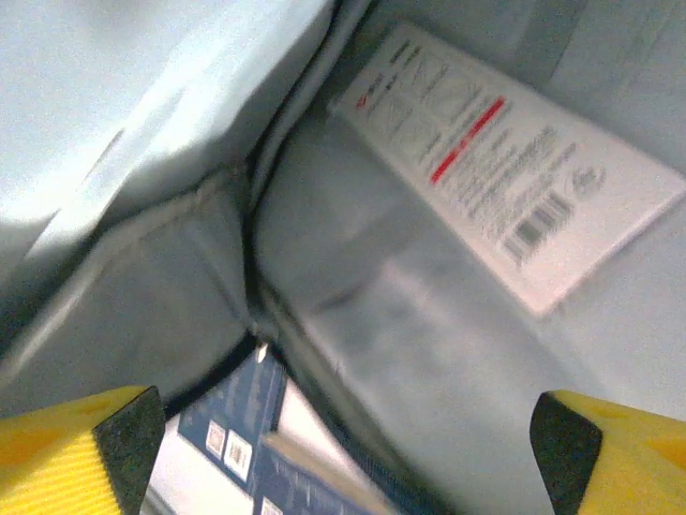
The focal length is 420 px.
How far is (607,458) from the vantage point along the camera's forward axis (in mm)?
69

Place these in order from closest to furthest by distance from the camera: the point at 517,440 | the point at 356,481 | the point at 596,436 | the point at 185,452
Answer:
the point at 596,436 → the point at 517,440 → the point at 356,481 → the point at 185,452

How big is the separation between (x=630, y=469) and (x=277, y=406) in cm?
32.1

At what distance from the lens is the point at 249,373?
14.84 inches

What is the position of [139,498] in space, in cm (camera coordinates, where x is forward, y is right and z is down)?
(8.7, -4.2, 5.1)

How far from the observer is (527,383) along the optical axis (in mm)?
174

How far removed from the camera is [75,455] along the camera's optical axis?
0.218 feet

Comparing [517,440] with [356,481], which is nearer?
[517,440]

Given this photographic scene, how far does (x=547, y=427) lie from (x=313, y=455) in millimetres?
275

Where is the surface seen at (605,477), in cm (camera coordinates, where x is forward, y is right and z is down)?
(7.0, 4.4, 3.7)

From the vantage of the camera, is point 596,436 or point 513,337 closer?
point 596,436

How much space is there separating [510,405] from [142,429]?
0.480 ft

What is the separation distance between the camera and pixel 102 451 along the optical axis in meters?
0.07

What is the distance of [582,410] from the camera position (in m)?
0.08

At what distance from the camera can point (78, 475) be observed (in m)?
0.07

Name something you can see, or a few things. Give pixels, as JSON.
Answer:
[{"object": "white packet", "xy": [504, 172]}]

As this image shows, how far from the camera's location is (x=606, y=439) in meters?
0.07

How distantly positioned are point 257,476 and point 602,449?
34.4 centimetres
